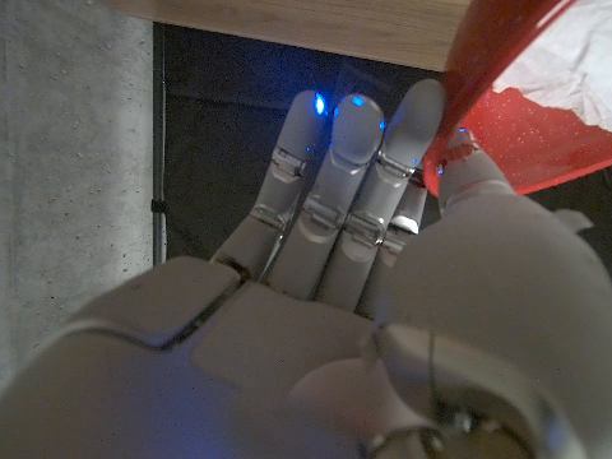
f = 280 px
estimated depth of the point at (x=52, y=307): 0.605 meters
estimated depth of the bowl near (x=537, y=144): 0.140 meters
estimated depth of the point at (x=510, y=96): 0.133 meters
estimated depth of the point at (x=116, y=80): 0.615 meters
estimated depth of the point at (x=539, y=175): 0.143 meters
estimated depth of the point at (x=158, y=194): 0.687 meters
